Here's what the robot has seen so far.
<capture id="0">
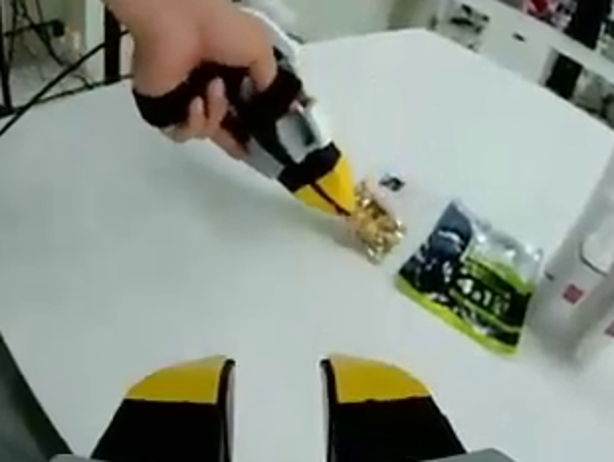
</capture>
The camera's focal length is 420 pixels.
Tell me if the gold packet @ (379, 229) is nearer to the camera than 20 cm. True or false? false
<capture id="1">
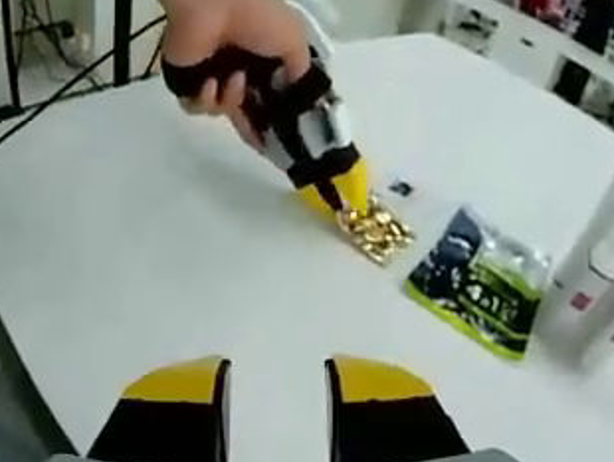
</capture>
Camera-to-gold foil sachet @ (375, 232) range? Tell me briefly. Roughly 35.6 cm.
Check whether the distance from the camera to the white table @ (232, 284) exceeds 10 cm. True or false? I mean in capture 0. true
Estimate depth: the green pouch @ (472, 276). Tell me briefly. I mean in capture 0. Roughly 35.0 cm.
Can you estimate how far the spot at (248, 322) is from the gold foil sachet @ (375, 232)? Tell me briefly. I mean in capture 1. Approximately 13.9 cm.
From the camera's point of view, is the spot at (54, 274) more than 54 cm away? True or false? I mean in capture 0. false
